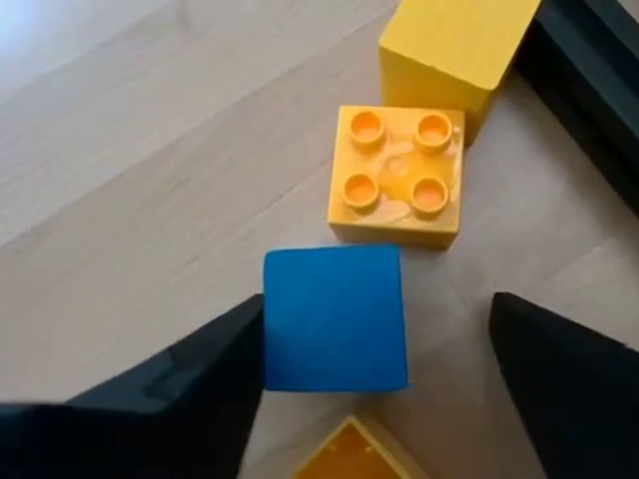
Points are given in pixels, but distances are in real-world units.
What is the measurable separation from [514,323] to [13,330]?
0.147 metres

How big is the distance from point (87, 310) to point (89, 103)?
71 millimetres

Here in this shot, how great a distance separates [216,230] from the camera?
13.5 centimetres

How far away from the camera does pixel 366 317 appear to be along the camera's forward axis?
0.299 ft

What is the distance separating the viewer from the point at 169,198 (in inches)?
5.52

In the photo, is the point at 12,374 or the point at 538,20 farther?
the point at 12,374

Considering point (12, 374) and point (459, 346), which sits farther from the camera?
point (12, 374)

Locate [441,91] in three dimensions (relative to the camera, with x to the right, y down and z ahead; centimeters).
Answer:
(3.0, -3.7, 10.5)

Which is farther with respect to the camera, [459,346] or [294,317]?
[459,346]

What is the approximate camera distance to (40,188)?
0.491 feet

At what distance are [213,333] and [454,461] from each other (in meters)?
0.073

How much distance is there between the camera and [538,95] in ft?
0.405

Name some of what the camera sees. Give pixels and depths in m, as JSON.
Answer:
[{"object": "blue cube", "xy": [333, 319], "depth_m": 0.092}]

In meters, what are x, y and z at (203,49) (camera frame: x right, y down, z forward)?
(-0.039, -0.064, 0.150)

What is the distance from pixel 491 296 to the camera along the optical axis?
116 mm

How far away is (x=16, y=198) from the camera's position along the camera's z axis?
15.0cm

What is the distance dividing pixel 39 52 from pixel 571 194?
18.4 cm

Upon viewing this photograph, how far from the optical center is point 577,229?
0.115m
